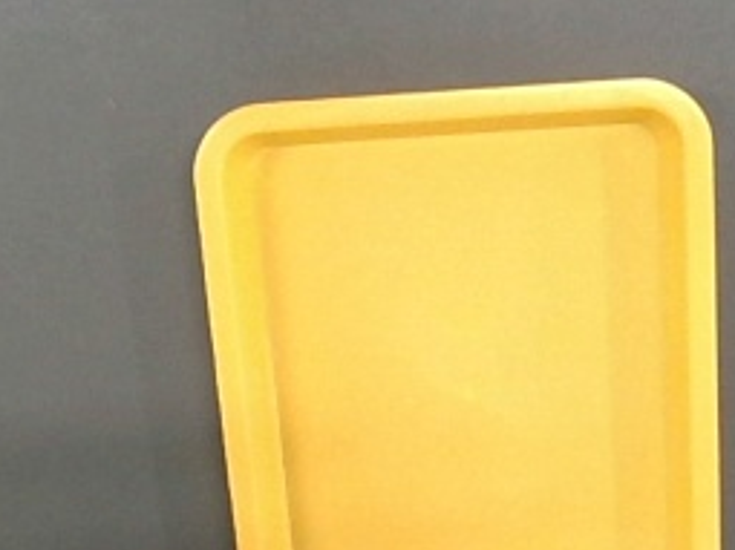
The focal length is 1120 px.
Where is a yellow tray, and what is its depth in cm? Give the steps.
Position in the image: (465, 277)
Edge pixels: (221, 404), (716, 375)
Size in the image = √((716 − 221)² + (404 − 375)²) = 496 px
Actual size ≈ 26.5 cm
Depth = focal length × actual size ÷ size in the image = 1120 × 26.5 ÷ 496 = 59.8 cm
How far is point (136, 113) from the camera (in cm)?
59.8
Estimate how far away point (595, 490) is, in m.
0.635
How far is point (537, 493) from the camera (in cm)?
63.7
